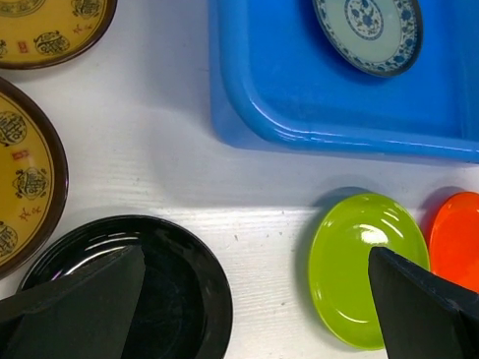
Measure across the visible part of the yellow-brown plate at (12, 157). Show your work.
True size: about 12.2 cm
Opposite edges: (13, 86), (13, 269)
Apparent size = 269 - 86 = 183 px
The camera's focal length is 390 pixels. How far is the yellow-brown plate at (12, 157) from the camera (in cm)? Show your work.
Distance from the camera = focal length * true size / apparent size = 390 * 12.2 / 183 = 26.0 cm
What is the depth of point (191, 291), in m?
0.301
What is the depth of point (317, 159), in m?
0.380
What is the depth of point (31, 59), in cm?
26.7
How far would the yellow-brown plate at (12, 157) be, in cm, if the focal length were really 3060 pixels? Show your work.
Distance from the camera = focal length * true size / apparent size = 3060 * 12.2 / 183 = 204.0 cm
